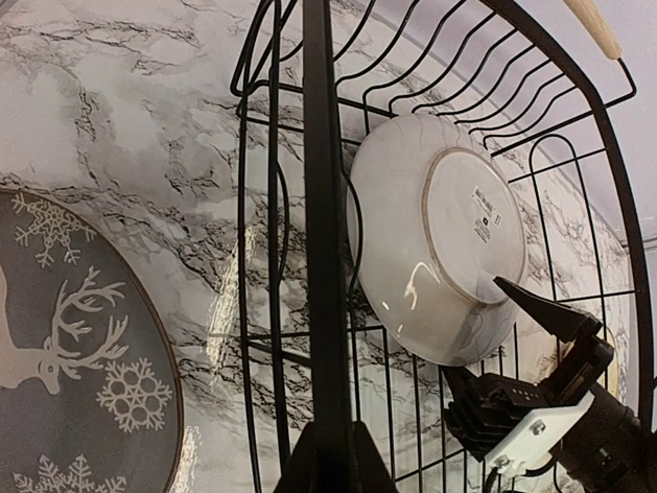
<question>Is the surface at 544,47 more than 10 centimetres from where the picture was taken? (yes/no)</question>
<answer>Yes</answer>
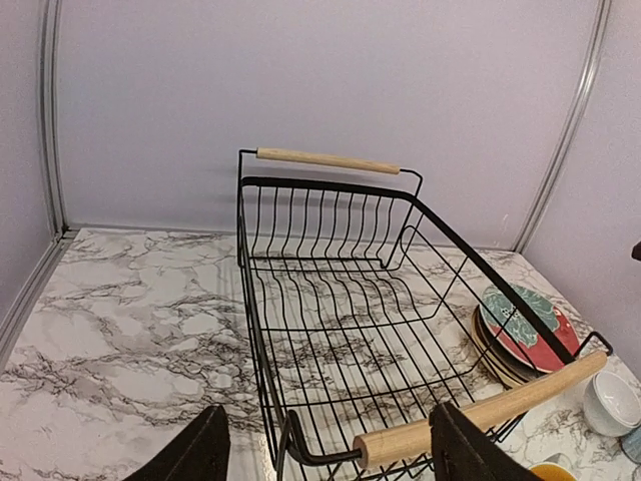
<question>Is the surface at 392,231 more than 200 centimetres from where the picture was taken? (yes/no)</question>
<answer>No</answer>
